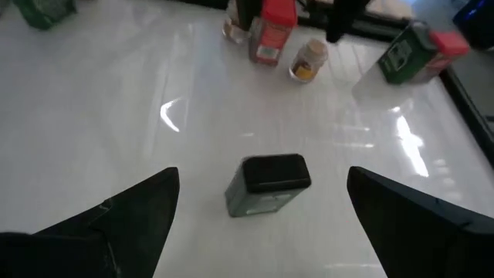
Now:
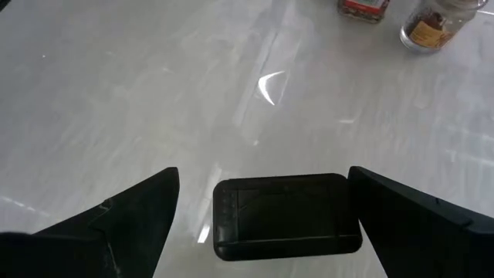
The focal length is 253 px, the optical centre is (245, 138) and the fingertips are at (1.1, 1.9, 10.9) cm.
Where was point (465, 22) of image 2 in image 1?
[320, 66]
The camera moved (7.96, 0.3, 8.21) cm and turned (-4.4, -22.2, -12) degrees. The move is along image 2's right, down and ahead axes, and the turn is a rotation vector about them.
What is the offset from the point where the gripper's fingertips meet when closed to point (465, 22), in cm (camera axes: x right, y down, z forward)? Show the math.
Same point in image 1: (320, 66)
Lens distortion: small
With the camera's turn undone = (320, 66) rotated by (4.4, 22.2, 12) degrees = (473, 58)
Shift in y = 58 − 22 = 36 px
Pixels from centre = 58 − 138 = -80 px
Depth = (focal length × move down − pixels from centre × move ahead) / shift = (253 × 0.3 − (-80) × 8.21) / 36 = (75.9 − (-656.8)) / 36 = 732.7 / 36 = 20.4 cm
Right of the camera ≈ 18.1 cm
Down from the camera ≈ -9.5 cm
Offset = (right, down, depth) − fingertips = (18.1, -9.5, 20.4) − (1.1, 1.9, 10.9) = (17.0, -11.4, 9.5) cm
Between the fingers? no
